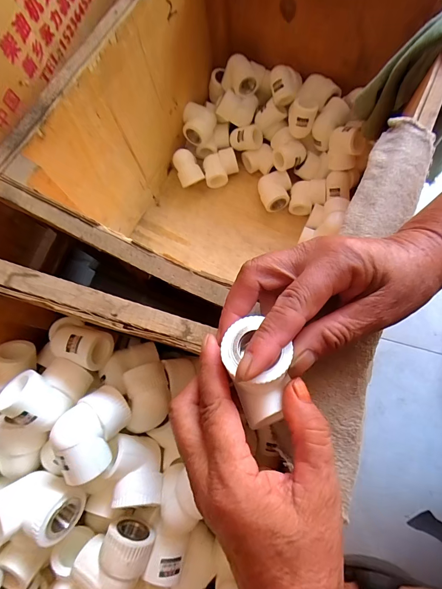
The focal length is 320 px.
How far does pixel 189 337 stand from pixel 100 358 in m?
0.117

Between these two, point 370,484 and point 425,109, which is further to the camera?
point 370,484

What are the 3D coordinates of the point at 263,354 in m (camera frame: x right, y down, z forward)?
(0.022, 0.030, 0.164)

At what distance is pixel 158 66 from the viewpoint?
0.427 metres

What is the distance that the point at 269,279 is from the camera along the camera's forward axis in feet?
0.647

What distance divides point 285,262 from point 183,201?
0.399 m

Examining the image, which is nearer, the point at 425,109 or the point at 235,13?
the point at 425,109

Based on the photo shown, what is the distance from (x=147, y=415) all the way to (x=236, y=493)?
158 millimetres

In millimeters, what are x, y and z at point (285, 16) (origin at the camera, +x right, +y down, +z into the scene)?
(96, -409, 452)

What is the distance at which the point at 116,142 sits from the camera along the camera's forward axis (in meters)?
0.415

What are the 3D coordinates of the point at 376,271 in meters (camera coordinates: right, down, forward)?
(0.087, -0.013, 0.173)

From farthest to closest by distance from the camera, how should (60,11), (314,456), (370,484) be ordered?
(370,484), (60,11), (314,456)

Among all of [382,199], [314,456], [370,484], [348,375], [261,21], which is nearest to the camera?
[314,456]

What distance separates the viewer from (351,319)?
0.180 metres

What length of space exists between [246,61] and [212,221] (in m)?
0.252

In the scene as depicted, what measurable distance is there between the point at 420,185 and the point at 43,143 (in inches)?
13.68

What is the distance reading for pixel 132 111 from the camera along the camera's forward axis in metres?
0.420

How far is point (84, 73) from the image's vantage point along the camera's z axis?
32.5 centimetres

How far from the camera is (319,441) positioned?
0.542 feet

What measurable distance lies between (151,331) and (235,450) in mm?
114

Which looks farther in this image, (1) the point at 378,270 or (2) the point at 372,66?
(2) the point at 372,66

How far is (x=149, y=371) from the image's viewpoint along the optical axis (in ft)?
0.969

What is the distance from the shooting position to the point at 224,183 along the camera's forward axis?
21.16 inches
